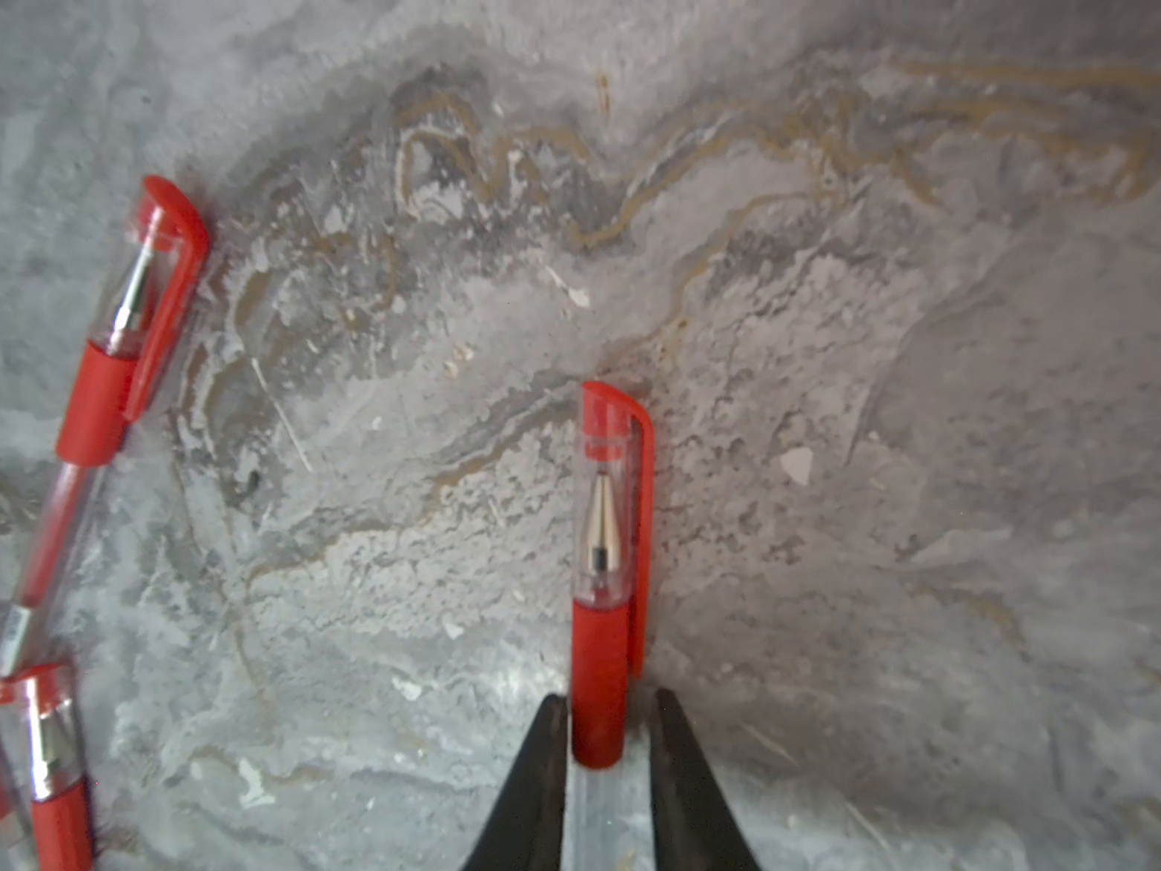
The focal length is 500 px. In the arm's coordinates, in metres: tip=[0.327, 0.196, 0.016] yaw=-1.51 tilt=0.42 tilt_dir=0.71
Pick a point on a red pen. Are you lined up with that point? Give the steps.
Red pen: at (598, 676)
Spot straight below the gripper: (616, 722)
Gap right in the image: about -0.002 m
Gap up in the image: about 0.011 m
Image right, in the arm's axes = (cos(yaw), sin(yaw)) = (cos(-1.51), sin(-1.51)) = (0.061, -0.998)
Image up, in the arm's axes = (-sin(yaw), cos(yaw)) = (0.998, 0.061)
Move = gap right * image right + gap up * image up = -0.002 * (0.061, -0.998) + 0.011 * (0.998, 0.061) = (0.011, 0.003) m
Target = tip + move = (0.327, 0.196) + (0.011, 0.003) = (0.338, 0.199) m
Length of the move = sqrt(0.011^2 + 0.003^2) = 0.011 m
Lined up (within 0.02 m)? 0.011 < 0.02, so yes
